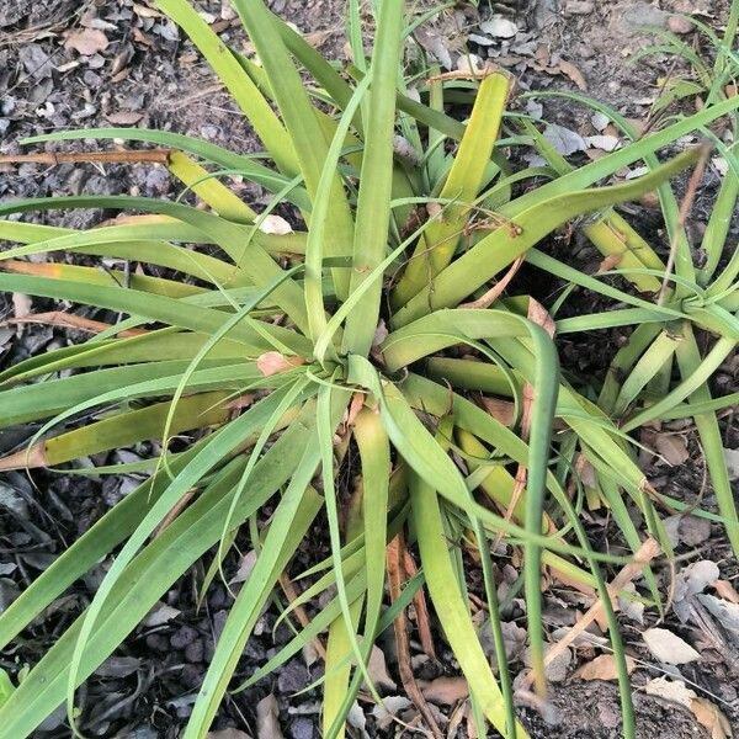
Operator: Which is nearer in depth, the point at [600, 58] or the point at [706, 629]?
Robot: the point at [706, 629]
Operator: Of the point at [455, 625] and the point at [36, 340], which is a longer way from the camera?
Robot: the point at [36, 340]
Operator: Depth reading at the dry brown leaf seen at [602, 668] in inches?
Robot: roughly 41.2 in
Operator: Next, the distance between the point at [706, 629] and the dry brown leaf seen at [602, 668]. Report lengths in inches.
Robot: roughly 4.3 in
